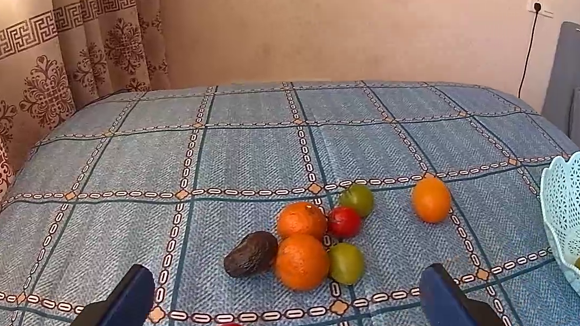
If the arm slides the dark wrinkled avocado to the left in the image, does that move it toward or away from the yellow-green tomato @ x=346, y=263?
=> Away from
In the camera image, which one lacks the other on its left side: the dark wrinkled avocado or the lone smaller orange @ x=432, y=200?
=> The dark wrinkled avocado
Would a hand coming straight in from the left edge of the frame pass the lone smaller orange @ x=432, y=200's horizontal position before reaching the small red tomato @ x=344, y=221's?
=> No
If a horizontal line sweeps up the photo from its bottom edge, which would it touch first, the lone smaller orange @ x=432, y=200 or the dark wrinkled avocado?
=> The dark wrinkled avocado
